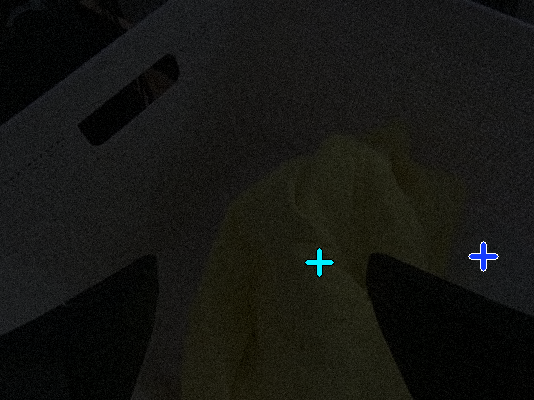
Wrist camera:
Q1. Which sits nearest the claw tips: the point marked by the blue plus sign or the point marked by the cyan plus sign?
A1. I'd say the point marked by the cyan plus sign.

